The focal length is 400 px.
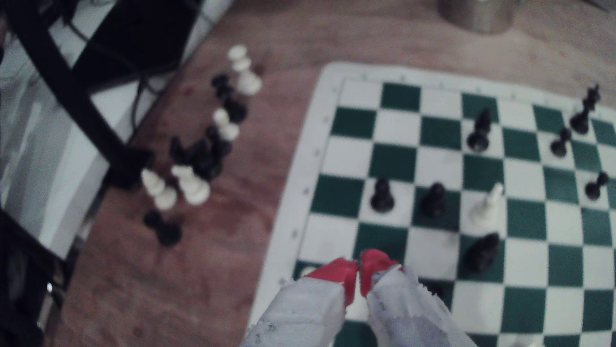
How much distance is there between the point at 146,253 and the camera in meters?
0.283

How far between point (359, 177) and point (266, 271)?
9.8 centimetres

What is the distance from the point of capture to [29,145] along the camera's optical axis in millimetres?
371

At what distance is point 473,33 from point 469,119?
132 millimetres

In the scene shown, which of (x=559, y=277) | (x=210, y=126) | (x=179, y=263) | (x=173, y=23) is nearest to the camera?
(x=559, y=277)

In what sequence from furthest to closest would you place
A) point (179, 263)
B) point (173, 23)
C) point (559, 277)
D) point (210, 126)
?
point (173, 23) > point (210, 126) > point (179, 263) > point (559, 277)

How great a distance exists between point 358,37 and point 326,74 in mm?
66

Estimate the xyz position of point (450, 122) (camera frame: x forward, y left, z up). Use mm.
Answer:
(317, -107, 50)

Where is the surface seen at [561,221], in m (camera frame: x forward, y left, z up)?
(0.257, -0.187, -0.031)

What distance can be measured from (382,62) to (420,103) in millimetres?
64

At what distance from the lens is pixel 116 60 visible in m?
0.371

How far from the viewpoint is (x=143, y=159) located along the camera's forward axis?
1.068ft

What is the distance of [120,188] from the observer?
0.319 metres

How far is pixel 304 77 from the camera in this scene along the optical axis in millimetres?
362

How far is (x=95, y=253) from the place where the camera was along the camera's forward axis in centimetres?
28.7

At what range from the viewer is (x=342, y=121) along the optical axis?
1.078 ft

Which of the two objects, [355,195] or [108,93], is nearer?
[355,195]

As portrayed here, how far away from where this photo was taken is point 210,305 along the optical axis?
25.8 cm

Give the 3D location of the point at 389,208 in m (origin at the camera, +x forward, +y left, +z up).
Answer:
(0.276, -0.046, -0.019)

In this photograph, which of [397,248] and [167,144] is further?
[167,144]

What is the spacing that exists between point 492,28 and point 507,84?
0.087 metres

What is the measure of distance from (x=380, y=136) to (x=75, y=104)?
9.59 inches

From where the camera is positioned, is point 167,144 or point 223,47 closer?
point 167,144
